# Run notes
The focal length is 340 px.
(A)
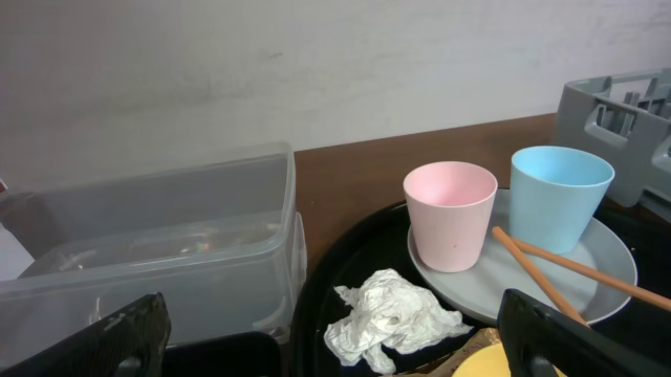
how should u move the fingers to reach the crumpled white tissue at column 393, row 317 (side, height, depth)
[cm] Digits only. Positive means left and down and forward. [-4.1, +11.5, +10.6]
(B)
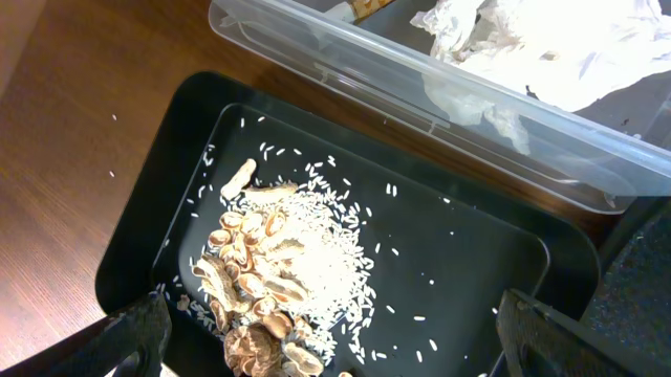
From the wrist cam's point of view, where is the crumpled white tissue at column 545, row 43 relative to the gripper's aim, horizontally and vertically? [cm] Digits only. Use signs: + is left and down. [-11.1, -6.3]
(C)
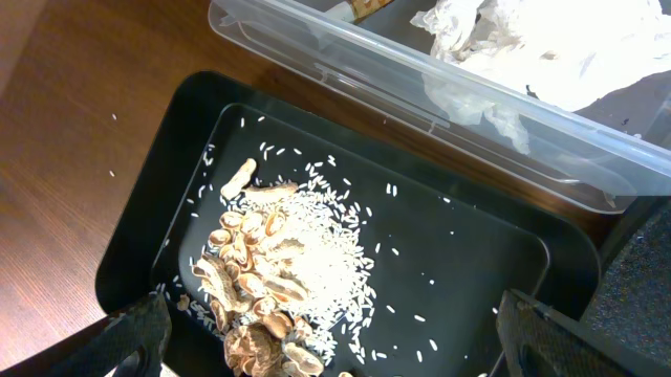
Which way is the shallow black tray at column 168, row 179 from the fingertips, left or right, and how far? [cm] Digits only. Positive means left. +12.9
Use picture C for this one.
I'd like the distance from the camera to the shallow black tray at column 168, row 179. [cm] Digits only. 26.0
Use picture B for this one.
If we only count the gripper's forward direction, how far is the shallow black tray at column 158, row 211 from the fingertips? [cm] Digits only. 15.8
